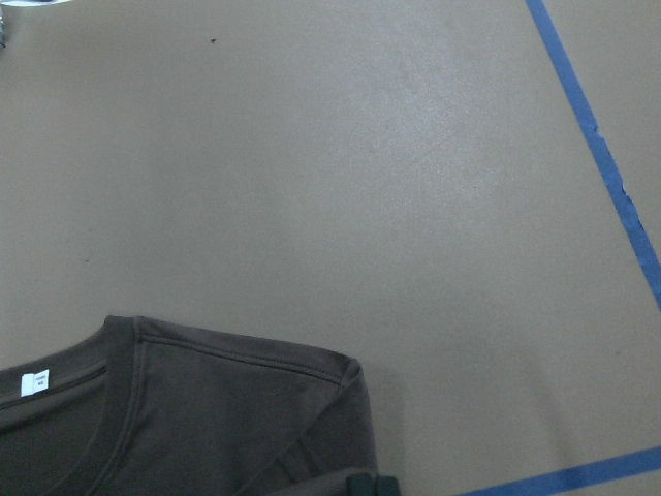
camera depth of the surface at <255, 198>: 30.6 cm
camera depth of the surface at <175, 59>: 34.4 cm
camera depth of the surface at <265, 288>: 28.9 cm
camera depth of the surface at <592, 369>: 25.0 cm
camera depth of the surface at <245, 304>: 28.8 cm
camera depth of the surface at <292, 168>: 30.7 cm
